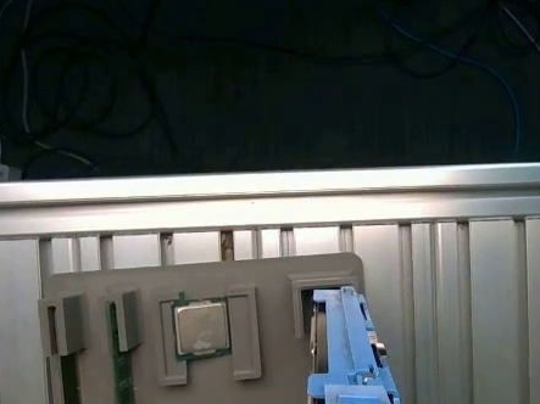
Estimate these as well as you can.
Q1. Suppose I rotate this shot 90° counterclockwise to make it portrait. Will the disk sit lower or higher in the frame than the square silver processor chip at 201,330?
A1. higher

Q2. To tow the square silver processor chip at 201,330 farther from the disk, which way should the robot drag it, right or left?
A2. left

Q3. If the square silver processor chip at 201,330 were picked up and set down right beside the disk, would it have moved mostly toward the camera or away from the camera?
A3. toward the camera

